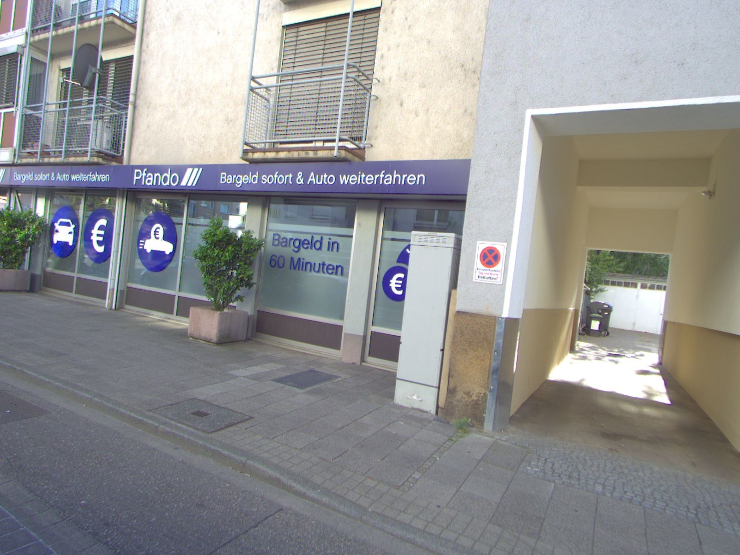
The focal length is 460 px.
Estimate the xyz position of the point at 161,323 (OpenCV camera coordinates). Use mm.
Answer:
(-4018, 848, 8776)

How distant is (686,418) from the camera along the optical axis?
6187 millimetres

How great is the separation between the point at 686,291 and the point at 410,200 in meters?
6.94

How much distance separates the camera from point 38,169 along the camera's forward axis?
34.2 feet

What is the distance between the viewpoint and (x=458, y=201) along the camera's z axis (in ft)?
20.4

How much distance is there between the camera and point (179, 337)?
7.54m

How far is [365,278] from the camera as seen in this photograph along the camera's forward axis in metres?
6.89

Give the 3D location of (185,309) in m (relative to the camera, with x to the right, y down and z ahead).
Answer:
(-3.56, 0.60, 8.80)

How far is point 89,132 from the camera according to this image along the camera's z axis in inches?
378

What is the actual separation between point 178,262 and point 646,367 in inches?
452

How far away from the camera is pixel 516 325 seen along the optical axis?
178 inches

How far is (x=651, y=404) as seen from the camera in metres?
6.87

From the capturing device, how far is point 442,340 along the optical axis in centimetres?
486

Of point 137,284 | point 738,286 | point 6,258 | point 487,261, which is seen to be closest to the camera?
point 487,261

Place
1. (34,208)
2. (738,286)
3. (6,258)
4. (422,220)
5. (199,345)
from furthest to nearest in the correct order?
(34,208), (6,258), (422,220), (199,345), (738,286)

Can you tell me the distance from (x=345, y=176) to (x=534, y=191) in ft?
9.30

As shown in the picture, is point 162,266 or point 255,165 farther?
point 162,266

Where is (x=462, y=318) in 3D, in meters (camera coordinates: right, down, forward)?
(0.95, 0.41, 4.70)

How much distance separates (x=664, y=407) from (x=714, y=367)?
2.92ft

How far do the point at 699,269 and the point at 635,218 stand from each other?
5.15m

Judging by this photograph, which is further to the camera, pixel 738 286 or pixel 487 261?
pixel 738 286

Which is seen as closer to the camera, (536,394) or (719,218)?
(536,394)

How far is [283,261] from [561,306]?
5427mm
